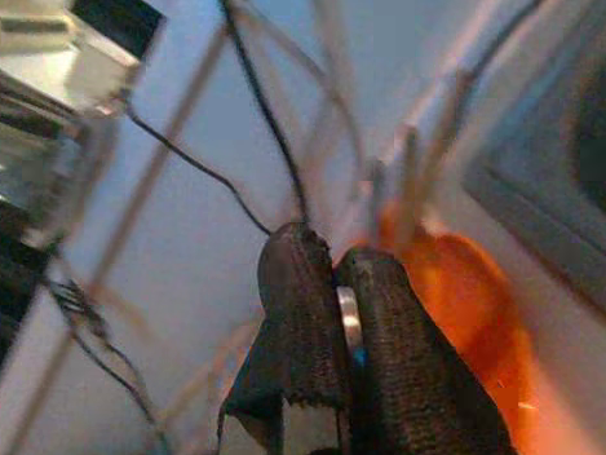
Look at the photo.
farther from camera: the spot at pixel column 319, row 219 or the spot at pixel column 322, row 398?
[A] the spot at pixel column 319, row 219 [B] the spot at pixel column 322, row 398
[A] the spot at pixel column 319, row 219
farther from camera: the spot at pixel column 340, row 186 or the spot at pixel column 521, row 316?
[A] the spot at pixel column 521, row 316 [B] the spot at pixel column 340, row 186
[B] the spot at pixel column 340, row 186
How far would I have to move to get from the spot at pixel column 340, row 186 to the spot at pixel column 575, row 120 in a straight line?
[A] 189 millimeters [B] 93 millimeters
[A] 189 millimeters
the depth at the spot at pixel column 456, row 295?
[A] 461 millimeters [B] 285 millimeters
[B] 285 millimeters
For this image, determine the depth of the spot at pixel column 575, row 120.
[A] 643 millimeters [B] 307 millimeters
[B] 307 millimeters
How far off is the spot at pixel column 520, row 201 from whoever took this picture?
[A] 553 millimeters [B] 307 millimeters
[B] 307 millimeters
